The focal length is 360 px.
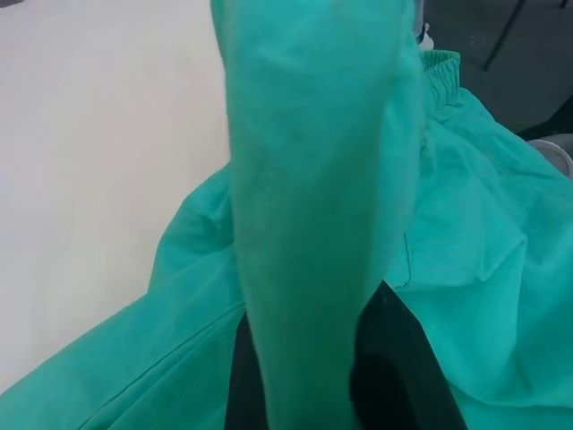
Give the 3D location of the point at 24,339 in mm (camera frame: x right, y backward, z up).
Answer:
(-156, -208, -72)

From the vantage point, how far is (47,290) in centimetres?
22.2

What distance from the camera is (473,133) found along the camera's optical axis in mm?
176

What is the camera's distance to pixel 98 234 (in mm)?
238

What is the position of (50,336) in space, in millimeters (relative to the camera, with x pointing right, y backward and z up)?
(-138, -204, -69)

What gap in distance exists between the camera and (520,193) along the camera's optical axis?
153 mm

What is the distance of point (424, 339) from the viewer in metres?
0.068

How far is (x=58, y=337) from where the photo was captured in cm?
20.3

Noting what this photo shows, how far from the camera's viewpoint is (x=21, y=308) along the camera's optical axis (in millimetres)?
219

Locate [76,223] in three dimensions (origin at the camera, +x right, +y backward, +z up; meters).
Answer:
(-0.149, -0.248, -0.004)

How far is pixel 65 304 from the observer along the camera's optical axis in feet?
0.702

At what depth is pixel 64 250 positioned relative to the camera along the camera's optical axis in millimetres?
237
